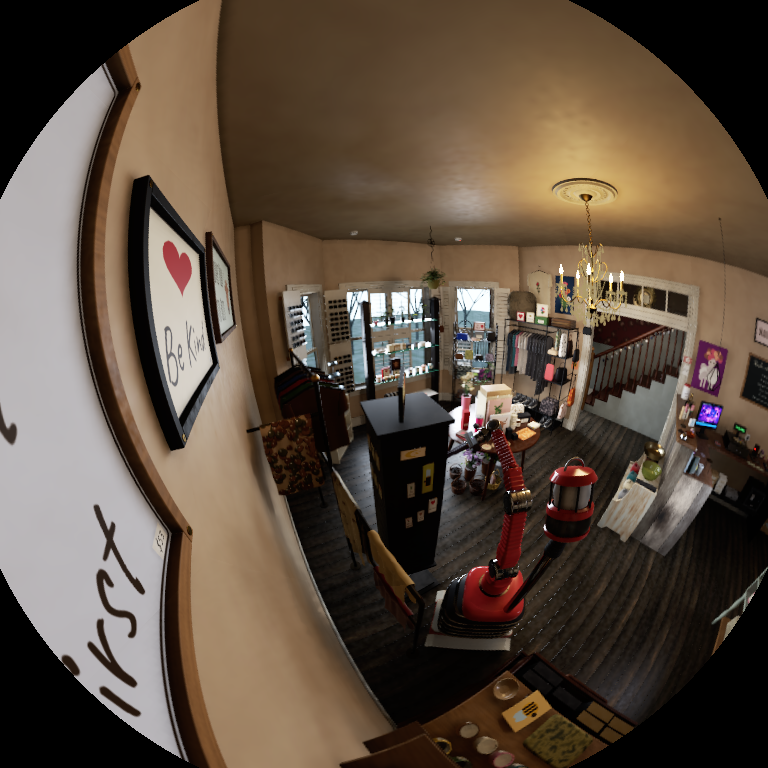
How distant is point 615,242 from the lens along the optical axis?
205.4 centimetres

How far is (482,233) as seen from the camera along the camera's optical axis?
3.084 metres

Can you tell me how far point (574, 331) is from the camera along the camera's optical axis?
311.1 cm

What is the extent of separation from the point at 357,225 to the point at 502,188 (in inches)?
71.59

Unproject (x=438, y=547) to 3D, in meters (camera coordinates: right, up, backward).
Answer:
(0.520, -1.559, -2.070)

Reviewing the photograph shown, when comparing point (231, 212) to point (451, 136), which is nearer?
point (451, 136)

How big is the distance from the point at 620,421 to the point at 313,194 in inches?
234.48

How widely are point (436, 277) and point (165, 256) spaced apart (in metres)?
3.088

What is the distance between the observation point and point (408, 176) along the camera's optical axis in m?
1.417

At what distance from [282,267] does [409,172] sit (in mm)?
1695

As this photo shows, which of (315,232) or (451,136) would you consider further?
(315,232)

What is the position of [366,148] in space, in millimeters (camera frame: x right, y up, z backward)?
(-98, 1323, -1011)

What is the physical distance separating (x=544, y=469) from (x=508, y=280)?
3218mm

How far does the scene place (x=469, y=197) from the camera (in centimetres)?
177.0

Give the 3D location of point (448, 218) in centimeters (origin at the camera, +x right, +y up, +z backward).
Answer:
(74.5, 191.2, -247.9)

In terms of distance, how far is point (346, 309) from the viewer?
3661 mm

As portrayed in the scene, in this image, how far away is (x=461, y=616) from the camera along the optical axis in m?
0.948

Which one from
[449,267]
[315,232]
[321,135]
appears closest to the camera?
[321,135]

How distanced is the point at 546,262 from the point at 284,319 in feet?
13.544

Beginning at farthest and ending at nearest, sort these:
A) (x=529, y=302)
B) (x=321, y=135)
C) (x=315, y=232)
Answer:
1. (x=529, y=302)
2. (x=315, y=232)
3. (x=321, y=135)

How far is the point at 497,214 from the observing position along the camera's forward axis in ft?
7.061

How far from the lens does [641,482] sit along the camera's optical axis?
1.418m

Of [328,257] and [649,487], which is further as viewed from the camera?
[328,257]
